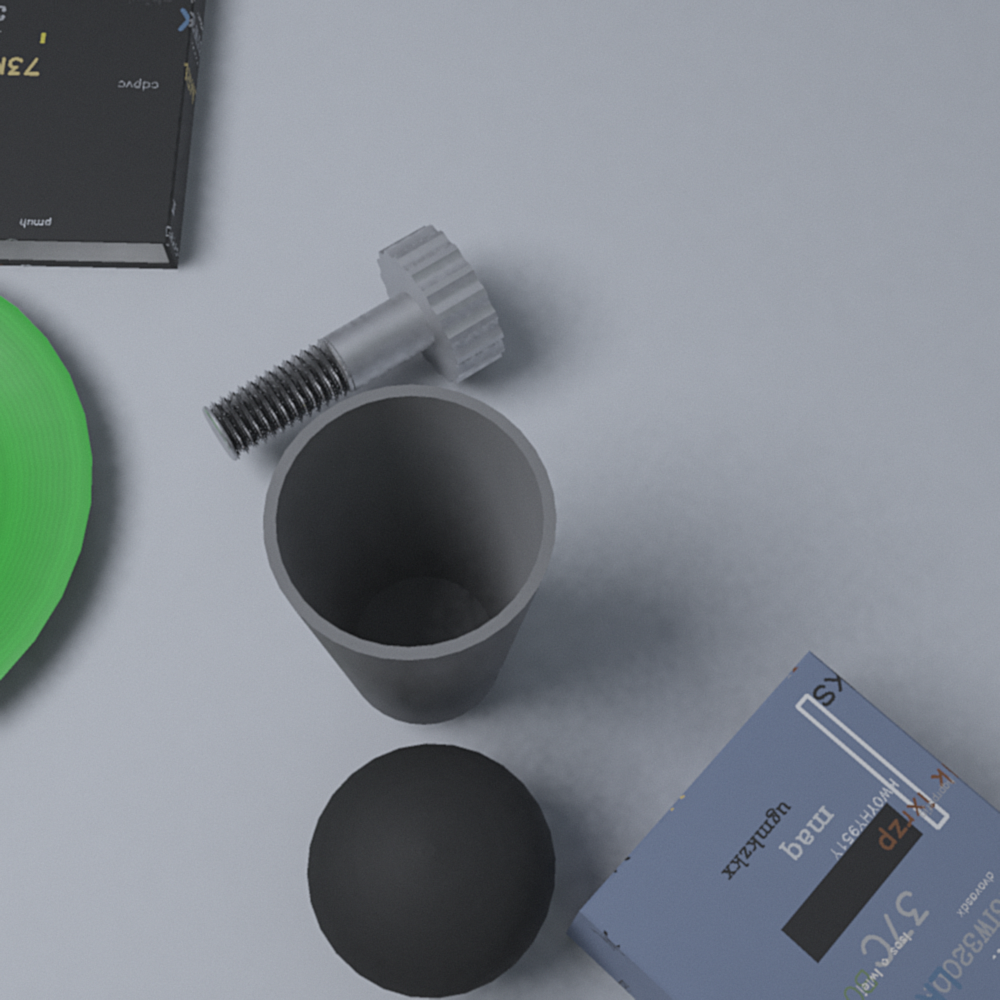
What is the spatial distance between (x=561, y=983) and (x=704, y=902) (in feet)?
0.237

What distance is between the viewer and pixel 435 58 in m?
0.542

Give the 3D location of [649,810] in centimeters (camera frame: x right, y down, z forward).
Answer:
(4.4, 9.2, 44.7)

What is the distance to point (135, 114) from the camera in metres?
0.511

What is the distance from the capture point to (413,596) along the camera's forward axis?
18.32 inches

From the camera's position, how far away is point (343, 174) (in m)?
0.524

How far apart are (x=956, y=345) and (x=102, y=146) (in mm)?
293

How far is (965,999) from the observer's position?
0.369m

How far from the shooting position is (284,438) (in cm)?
48.8

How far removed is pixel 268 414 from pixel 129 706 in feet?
0.320

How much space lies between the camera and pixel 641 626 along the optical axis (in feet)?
1.533

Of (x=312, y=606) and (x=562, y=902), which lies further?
(x=562, y=902)

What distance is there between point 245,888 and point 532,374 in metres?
0.185

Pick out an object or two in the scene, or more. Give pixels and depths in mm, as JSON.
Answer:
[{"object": "bolt", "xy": [374, 342], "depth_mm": 464}]

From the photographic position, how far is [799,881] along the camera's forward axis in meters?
0.379

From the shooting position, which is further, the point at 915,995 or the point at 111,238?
the point at 111,238

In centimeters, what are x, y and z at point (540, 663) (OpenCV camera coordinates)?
(1.2, 5.0, 46.3)

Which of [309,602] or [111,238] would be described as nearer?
[309,602]
